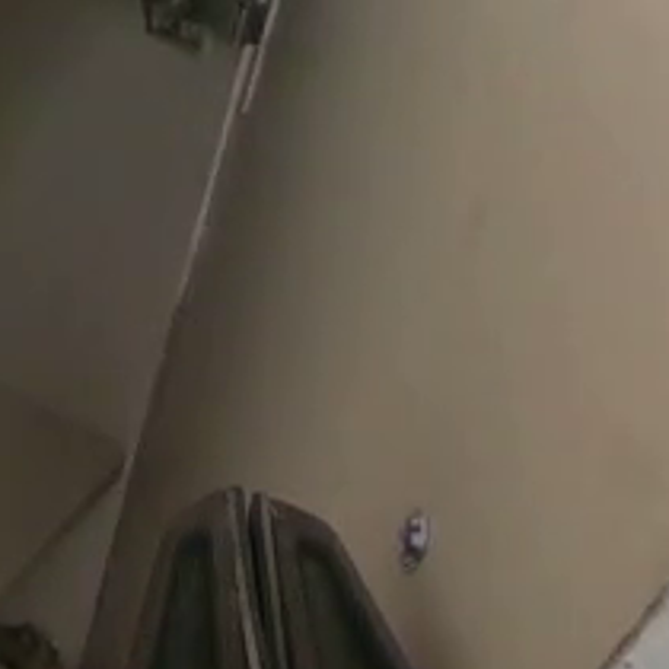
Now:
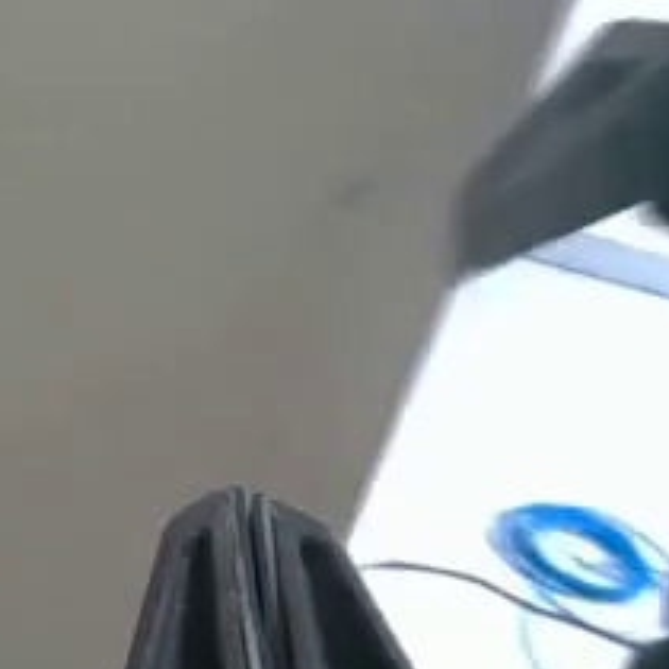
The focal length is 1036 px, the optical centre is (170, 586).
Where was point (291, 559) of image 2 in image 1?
on the gripper
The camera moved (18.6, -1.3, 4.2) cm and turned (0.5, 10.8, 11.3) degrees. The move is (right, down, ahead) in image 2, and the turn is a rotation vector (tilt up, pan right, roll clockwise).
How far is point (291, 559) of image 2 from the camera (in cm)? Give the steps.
In image 1: it moves with the camera, so can't triangulate
Depth: about 10.5 cm
